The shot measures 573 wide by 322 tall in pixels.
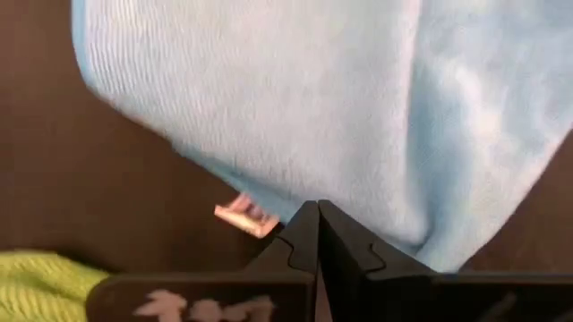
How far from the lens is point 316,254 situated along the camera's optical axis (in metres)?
0.07

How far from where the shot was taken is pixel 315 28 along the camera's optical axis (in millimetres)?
138

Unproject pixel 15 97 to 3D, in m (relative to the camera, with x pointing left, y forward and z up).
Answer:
(0.128, 0.134, 0.031)

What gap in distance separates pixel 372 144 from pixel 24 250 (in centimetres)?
16.3

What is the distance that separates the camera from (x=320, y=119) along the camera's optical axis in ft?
0.44

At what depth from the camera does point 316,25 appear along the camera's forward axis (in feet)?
0.45

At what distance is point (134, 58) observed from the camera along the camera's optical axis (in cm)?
12.9

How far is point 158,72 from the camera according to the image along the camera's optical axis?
129mm

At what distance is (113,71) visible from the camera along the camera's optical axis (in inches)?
5.03

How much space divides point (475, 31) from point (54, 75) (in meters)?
0.21

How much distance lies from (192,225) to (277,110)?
65mm

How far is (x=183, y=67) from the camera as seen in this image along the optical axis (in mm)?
130

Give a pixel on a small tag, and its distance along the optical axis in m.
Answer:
(246, 216), 0.132 m

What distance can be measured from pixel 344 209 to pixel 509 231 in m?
0.08

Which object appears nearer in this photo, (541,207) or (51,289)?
(51,289)

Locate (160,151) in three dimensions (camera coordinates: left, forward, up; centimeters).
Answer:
(5.9, 13.4, 0.5)
